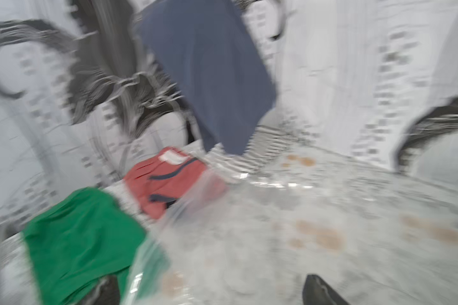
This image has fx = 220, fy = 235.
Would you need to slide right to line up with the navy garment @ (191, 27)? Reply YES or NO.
NO.
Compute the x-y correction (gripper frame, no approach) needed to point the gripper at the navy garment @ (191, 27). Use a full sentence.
The sideways and vertical offset from the gripper's axis to the navy garment @ (191, 27) is 3.1 cm left and 11.4 cm up.
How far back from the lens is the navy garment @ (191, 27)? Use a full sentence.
The distance between the lens and the navy garment @ (191, 27) is 31.4 cm.
